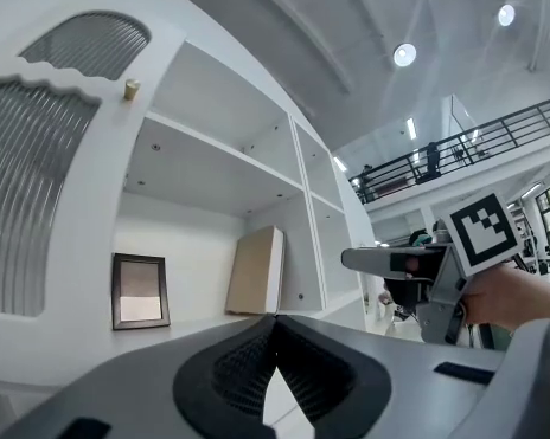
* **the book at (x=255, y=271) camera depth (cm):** 42.8
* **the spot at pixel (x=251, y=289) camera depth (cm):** 40.6
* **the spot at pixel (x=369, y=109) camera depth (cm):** 358.9
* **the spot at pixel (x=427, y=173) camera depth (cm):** 412.8
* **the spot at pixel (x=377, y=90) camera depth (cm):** 312.9
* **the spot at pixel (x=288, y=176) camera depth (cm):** 52.1
